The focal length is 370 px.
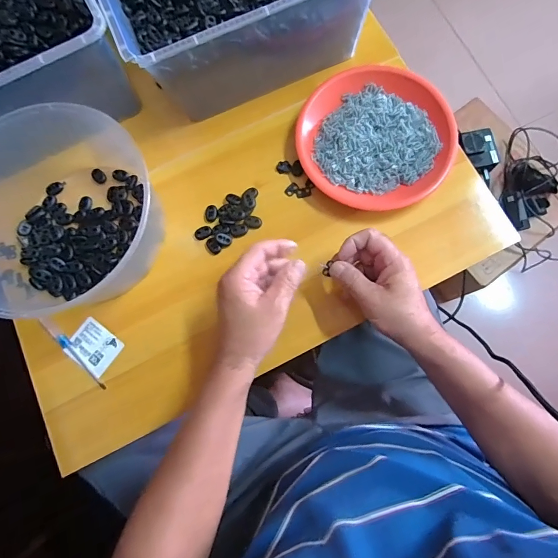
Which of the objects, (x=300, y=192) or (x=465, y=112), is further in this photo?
(x=465, y=112)

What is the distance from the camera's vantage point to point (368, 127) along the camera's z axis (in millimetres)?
449

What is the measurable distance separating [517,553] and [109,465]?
47.1cm

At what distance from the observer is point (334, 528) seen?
0.300m

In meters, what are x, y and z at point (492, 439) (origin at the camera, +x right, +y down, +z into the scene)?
(0.210, 0.156, 0.355)

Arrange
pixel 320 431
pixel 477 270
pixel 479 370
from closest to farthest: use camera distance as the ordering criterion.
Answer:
pixel 479 370
pixel 320 431
pixel 477 270

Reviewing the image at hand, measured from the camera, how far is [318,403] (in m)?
0.554

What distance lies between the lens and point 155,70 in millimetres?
398

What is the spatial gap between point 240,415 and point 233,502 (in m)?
0.161

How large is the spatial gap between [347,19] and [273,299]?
35.1 cm

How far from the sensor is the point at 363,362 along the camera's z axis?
55.1 cm

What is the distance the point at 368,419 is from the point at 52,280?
1.424 ft

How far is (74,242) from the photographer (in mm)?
485

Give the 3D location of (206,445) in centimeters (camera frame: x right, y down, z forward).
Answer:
(-6.2, 14.7, 34.7)

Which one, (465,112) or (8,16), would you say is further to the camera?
(465,112)

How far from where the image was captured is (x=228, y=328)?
0.364 m

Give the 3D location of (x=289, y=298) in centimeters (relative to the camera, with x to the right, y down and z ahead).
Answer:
(1.2, 1.8, 37.0)

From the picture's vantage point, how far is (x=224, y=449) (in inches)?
14.38

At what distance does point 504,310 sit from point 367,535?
932 mm

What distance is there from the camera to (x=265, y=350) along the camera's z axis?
365mm

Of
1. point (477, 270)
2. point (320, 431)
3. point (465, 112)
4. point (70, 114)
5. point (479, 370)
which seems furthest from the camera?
point (465, 112)

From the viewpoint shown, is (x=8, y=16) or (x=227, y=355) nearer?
(x=227, y=355)

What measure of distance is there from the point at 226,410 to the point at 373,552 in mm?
161
